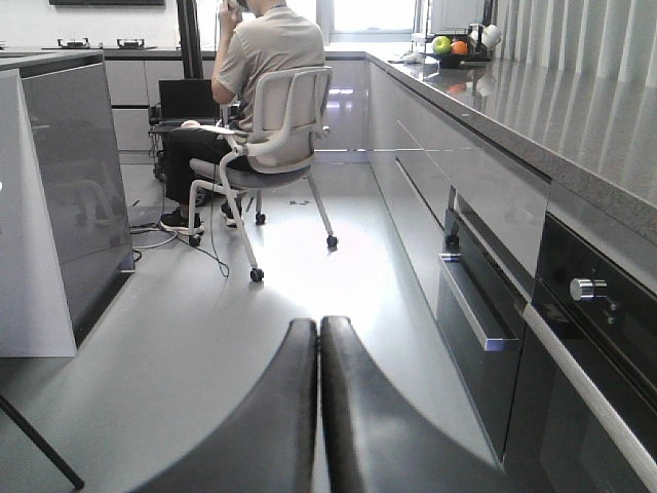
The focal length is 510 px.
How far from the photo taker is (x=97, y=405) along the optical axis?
1487 millimetres

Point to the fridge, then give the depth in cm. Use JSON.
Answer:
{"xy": [72, 185], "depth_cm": 168.7}

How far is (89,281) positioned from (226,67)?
36.99 inches

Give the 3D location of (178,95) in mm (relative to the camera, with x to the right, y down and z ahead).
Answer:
(-819, -766, 3017)

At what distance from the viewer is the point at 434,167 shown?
163.6 centimetres

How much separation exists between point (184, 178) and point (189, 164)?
0.338ft

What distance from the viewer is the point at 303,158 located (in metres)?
2.229

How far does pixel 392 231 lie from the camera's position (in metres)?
2.672

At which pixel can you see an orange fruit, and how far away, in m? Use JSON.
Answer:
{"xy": [459, 48], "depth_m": 2.238}

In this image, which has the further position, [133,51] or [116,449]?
[133,51]

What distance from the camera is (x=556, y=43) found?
2.156 meters

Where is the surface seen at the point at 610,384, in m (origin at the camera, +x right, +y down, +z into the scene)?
(0.366, 0.200, 0.638)

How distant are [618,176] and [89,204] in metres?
1.672

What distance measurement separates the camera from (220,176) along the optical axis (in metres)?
2.169

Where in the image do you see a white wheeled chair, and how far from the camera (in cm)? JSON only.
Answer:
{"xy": [288, 114], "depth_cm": 199.6}

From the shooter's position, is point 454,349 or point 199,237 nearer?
point 454,349

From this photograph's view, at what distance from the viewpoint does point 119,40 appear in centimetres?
392.0

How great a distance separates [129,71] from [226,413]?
295.6 centimetres

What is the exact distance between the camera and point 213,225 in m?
2.784

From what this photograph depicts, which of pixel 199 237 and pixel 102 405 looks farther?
pixel 199 237

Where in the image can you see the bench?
[575,114]

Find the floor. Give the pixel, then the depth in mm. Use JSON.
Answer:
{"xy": [309, 267], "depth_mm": 2291}
